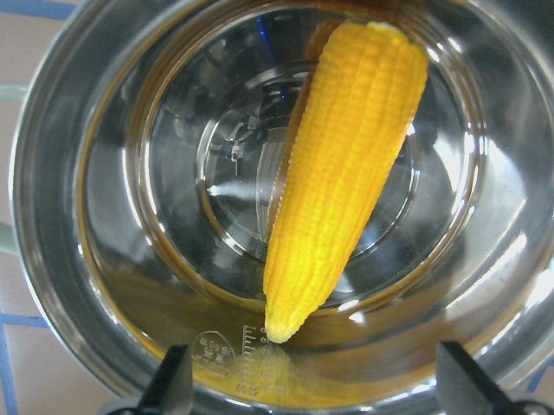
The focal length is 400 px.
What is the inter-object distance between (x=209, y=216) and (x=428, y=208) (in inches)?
5.59

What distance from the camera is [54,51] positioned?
0.129m

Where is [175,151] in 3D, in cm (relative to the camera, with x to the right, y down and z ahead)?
(-6.3, -3.3, 23.9)

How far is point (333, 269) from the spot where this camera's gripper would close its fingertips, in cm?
6.5

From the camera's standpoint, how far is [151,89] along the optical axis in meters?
0.195

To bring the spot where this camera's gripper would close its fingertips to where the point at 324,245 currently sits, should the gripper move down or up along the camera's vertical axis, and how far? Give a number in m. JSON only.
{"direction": "up", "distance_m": 0.038}

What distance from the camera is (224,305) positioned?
24.6 cm

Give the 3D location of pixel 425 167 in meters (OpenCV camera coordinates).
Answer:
(0.092, -0.025, 0.253)

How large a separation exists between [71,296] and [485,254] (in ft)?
0.685

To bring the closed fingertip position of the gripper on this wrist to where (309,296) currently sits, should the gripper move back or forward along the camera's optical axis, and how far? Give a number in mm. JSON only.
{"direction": "forward", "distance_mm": 63}

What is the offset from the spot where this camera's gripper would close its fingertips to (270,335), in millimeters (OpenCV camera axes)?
(-18, 19, 78)

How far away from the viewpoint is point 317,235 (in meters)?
0.205

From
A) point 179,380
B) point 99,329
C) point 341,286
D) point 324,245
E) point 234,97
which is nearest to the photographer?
point 179,380

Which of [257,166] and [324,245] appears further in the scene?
[257,166]

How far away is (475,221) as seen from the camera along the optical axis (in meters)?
0.232

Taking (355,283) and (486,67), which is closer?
(486,67)

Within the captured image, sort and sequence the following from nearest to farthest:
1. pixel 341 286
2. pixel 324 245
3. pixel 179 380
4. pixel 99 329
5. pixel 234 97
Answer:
1. pixel 179 380
2. pixel 99 329
3. pixel 324 245
4. pixel 234 97
5. pixel 341 286

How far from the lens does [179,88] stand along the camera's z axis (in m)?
0.215

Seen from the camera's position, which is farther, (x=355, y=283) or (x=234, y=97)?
(x=355, y=283)

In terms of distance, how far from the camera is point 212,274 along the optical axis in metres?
0.253

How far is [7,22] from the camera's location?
0.787 feet

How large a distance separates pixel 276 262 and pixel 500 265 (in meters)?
0.119

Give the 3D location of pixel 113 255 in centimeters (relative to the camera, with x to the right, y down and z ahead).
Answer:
(-8.1, 2.4, 19.3)

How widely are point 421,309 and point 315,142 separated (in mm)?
124

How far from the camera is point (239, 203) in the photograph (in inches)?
10.49

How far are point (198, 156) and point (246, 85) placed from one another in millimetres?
53

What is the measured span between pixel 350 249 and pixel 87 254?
0.129m
